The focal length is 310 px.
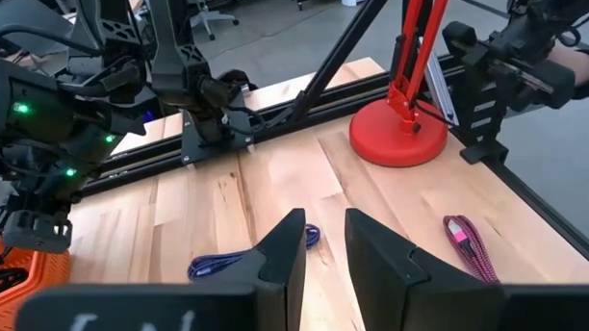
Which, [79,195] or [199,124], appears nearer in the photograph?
[79,195]

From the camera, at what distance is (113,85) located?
335mm

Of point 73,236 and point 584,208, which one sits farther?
point 584,208

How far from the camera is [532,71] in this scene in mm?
327

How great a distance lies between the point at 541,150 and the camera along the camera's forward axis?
1.50m

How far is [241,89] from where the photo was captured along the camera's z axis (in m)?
0.68

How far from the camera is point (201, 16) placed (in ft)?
12.82

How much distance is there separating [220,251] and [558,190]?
1.56 meters

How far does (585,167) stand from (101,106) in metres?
1.86

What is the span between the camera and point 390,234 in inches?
3.23

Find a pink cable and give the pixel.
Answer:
(471, 246)

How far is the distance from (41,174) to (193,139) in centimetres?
25.2

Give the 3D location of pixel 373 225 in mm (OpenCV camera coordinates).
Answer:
(23, 17, 88)

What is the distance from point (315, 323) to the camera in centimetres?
31.8

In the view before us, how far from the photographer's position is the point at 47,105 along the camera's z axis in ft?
0.98

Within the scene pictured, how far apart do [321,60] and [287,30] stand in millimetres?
901

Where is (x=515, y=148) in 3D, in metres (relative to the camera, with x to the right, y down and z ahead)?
(1.114, -0.085, 1.541)

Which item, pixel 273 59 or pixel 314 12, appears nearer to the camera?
pixel 273 59
